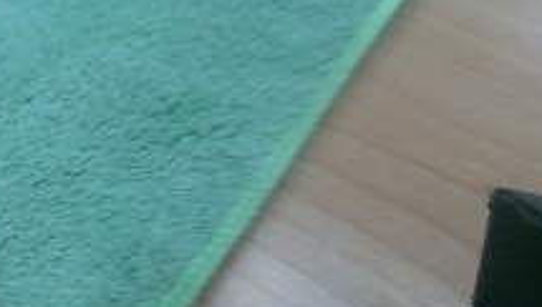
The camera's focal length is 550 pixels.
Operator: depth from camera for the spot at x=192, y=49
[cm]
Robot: 16.1 centimeters
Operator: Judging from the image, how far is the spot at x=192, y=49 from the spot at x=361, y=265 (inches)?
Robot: 3.1 inches
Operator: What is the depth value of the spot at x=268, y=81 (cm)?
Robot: 15.7 centimeters
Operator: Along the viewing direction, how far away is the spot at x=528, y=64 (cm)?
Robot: 16.7 centimeters
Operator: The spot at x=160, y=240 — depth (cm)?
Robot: 13.0 centimeters
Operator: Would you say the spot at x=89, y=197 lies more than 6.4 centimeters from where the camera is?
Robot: yes
